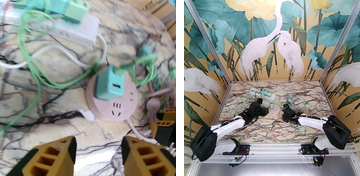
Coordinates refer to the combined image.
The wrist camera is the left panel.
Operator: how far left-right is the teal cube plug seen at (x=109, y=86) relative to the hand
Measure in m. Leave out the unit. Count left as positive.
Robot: -0.020
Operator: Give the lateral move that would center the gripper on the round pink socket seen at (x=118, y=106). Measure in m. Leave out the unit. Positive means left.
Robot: -0.041
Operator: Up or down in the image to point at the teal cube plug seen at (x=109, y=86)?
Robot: up
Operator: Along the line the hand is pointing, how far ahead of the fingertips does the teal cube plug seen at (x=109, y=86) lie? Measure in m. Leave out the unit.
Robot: 0.065
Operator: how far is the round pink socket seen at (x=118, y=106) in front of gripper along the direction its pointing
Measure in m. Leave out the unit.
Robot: 0.094
